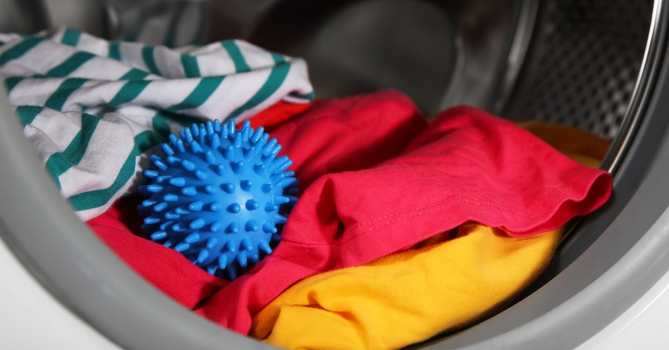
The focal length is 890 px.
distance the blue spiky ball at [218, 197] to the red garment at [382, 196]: 7 cm
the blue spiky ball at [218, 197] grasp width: 7 cm
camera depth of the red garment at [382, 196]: 39 cm
